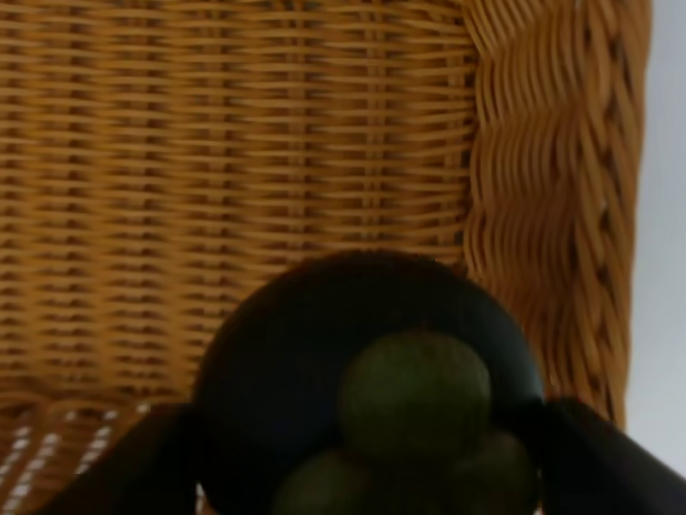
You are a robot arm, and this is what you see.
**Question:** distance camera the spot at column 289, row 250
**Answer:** 22.7cm

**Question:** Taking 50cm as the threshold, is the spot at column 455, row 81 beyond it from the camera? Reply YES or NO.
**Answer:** NO

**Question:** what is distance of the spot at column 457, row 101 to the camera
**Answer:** 21.9cm

